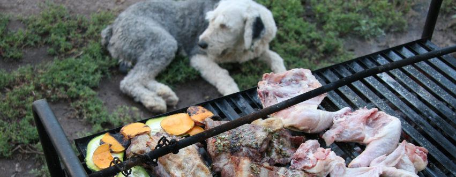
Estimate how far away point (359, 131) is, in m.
0.990
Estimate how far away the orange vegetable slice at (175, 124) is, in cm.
100.4
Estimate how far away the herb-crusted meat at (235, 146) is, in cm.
93.9
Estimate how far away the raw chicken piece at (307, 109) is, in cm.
105.5
